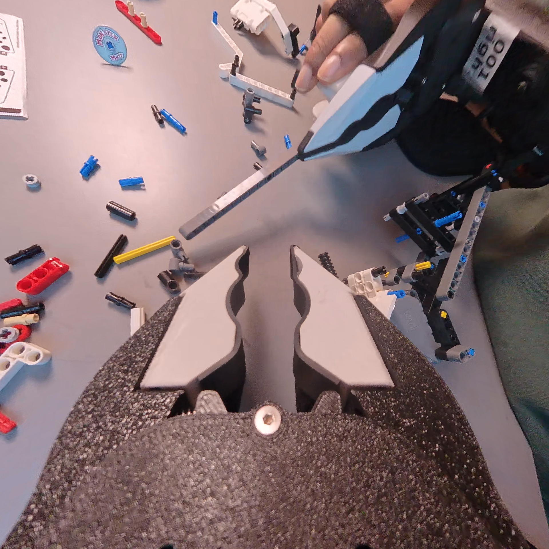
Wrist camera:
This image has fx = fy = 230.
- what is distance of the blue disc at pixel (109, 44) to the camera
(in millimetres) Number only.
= 193
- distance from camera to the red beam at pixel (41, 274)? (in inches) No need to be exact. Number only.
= 5
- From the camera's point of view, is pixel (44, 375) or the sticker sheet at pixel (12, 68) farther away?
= sticker sheet at pixel (12, 68)
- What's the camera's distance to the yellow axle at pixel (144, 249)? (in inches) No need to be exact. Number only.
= 6
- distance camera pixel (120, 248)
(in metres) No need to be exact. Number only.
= 0.15
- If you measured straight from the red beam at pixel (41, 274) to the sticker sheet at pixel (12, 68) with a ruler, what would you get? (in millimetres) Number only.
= 169
